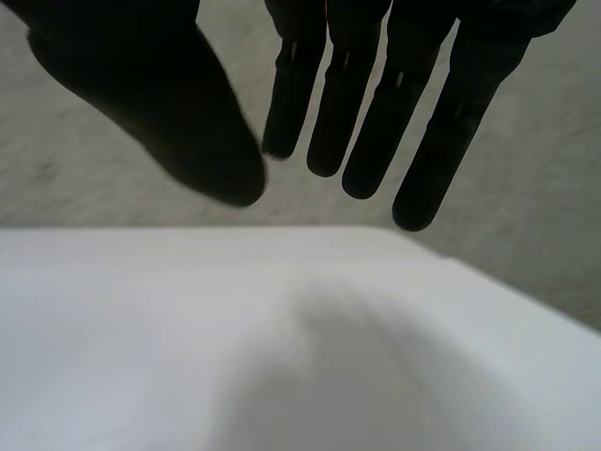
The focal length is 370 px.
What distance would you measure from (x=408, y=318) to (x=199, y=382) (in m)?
0.130

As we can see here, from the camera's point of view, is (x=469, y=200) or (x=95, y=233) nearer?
(x=95, y=233)

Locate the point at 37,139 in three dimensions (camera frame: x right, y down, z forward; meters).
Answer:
(-0.313, -0.100, 0.440)

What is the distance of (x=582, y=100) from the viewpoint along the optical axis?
21.29 inches

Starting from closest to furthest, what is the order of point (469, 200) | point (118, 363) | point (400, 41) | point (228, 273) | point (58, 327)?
point (400, 41) → point (118, 363) → point (58, 327) → point (228, 273) → point (469, 200)

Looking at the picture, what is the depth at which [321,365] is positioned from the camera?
175mm

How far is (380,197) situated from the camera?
0.525 m

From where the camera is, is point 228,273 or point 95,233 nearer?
point 228,273

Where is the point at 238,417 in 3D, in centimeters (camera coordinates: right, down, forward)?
(-2.2, 7.4, 13.9)

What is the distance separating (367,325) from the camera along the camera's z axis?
0.706 feet

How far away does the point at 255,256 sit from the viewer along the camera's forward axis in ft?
1.158

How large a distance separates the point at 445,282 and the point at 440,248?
282mm

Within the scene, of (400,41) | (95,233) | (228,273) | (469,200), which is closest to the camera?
(400,41)

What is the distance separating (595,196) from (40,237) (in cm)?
78.3

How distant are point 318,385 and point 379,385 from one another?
0.087 ft

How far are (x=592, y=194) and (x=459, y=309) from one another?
0.503 metres

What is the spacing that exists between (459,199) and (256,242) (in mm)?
318

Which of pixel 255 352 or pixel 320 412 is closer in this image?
pixel 320 412

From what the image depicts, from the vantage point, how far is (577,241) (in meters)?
0.592

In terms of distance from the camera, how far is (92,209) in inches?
18.35

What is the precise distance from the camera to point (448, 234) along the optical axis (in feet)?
1.812

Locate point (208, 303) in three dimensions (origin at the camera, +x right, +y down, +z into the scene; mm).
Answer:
(-58, 53, 243)

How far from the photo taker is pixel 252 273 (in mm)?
304
